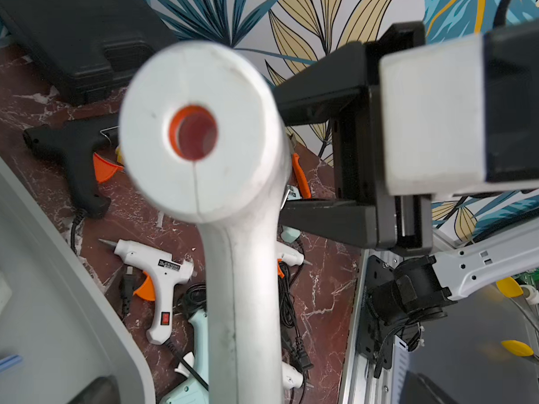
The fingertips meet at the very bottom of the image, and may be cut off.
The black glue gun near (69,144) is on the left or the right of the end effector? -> Left.
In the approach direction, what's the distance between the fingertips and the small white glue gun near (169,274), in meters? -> About 0.266 m.
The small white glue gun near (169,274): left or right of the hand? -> Left.
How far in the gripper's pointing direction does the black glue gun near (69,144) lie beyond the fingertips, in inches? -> About 13.7 in.
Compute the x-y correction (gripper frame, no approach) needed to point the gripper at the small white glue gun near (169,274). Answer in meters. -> 0.121 m to the left and 0.157 m down.
